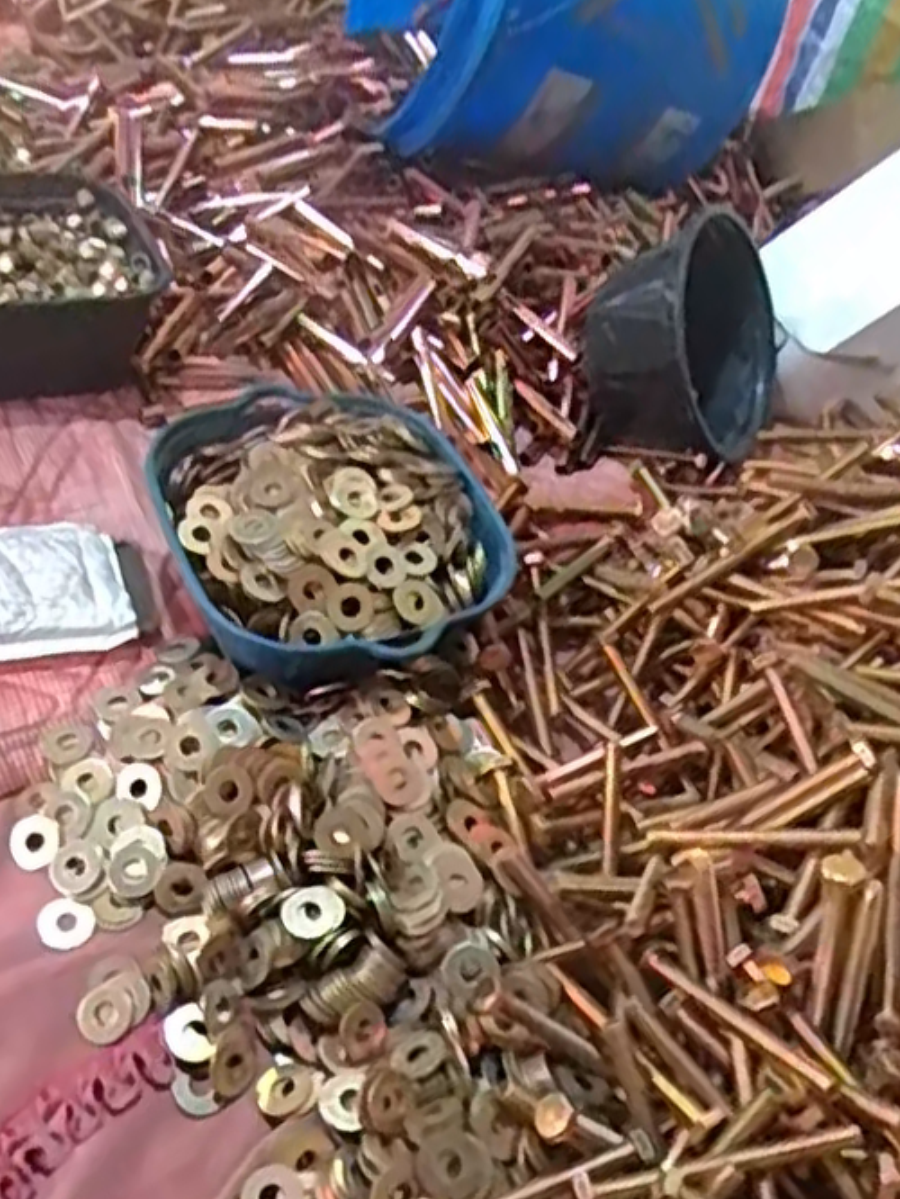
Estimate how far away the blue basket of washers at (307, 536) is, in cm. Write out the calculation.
Opposite edges: (189, 594), (473, 473)
Actual size ≈ 17.3 cm
Apparent size = √((473 − 189)² + (594 − 473)²) = 309 px
Focal length ≈ 1070 px
Distance = focal length × actual size ÷ apparent size = 1070 × 17.3 ÷ 309 = 59.9 cm
